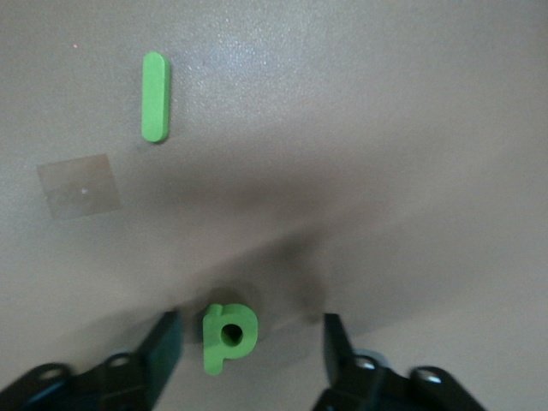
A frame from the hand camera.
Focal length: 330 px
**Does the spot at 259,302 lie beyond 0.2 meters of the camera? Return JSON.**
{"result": false}

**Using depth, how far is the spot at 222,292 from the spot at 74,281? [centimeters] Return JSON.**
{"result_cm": 6.6}

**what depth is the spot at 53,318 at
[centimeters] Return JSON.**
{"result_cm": 15.0}

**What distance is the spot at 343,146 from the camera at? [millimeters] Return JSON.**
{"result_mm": 138}

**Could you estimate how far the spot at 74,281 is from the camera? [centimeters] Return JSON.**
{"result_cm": 14.7}

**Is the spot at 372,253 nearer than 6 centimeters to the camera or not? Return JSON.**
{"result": false}

